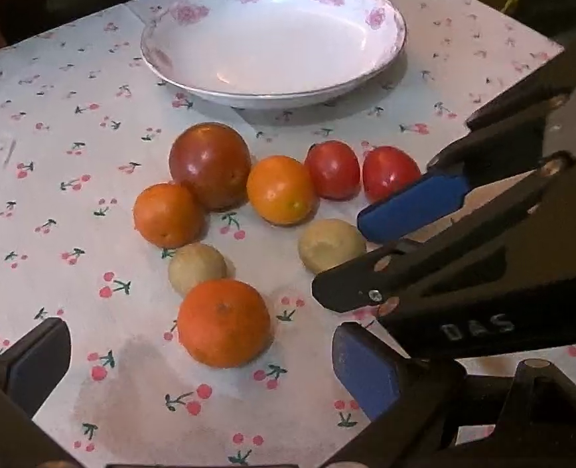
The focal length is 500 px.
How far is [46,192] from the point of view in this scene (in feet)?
0.864

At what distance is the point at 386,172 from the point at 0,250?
0.205 metres

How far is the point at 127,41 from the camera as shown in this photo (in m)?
0.378

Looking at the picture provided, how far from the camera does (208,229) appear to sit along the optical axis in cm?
24.6

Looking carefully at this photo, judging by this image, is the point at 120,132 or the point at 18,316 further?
the point at 120,132

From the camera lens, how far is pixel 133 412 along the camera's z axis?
0.180 metres

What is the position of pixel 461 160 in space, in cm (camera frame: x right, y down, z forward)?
(6.6, -2.6, 17.6)

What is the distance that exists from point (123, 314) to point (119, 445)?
0.062 metres

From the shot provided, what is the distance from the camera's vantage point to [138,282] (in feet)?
0.732

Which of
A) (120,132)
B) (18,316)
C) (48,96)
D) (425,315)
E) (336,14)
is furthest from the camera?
(336,14)

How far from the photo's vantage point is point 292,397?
0.613 ft

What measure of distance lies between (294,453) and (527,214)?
4.59 inches

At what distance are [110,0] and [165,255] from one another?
38.8cm

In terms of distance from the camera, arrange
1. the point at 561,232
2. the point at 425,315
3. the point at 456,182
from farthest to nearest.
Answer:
the point at 456,182 > the point at 425,315 > the point at 561,232

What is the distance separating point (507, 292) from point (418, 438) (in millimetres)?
36

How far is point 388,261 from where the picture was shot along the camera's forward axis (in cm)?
15.7

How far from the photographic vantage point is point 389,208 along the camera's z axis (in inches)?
7.90

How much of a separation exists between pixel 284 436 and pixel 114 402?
6.9 cm

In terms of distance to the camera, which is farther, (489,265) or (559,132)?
(559,132)

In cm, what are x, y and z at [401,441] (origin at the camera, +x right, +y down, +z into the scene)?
(1.9, 3.3, 7.3)

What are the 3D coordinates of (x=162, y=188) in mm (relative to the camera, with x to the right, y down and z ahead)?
(-58, -21, 224)

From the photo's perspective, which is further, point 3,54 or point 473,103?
point 3,54

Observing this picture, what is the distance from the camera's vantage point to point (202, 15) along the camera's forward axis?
1.189 ft
